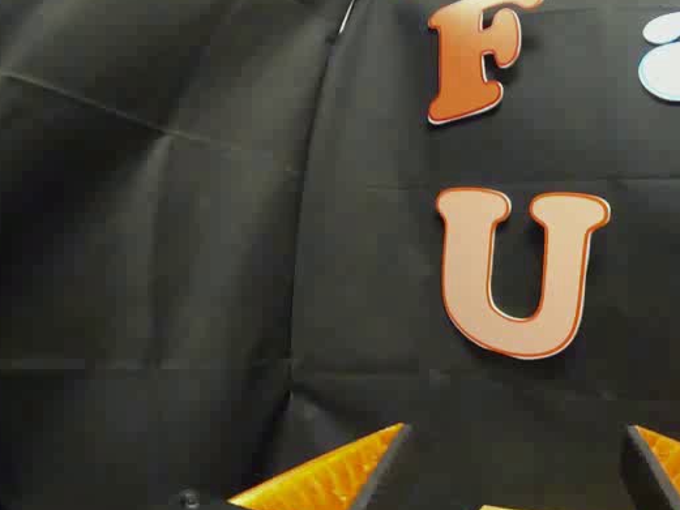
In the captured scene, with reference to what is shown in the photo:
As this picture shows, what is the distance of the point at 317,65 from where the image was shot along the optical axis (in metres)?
0.960

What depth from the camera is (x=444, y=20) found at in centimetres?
77.5

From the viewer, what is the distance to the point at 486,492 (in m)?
0.730

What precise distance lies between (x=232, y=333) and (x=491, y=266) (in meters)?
0.540

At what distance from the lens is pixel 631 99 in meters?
0.513

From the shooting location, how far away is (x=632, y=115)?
512 millimetres

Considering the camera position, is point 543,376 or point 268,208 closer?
point 543,376

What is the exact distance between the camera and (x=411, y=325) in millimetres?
793

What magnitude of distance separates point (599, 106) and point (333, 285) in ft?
2.132

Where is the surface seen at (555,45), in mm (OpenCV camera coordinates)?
(353, -452, 606)

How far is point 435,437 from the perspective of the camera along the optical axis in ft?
2.578

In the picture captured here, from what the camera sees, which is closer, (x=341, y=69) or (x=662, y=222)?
(x=662, y=222)

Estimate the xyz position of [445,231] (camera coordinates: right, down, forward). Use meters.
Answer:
(0.190, -0.049, 0.737)

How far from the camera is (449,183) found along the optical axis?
2.442 feet

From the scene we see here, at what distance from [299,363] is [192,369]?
262mm

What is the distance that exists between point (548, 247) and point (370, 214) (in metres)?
0.375

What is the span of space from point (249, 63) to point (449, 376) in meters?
0.844

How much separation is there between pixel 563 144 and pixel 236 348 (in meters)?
0.768

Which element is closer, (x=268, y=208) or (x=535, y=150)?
(x=535, y=150)

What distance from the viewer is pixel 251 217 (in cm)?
87.7

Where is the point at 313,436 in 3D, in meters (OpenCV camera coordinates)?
(-0.097, 0.460, 0.892)
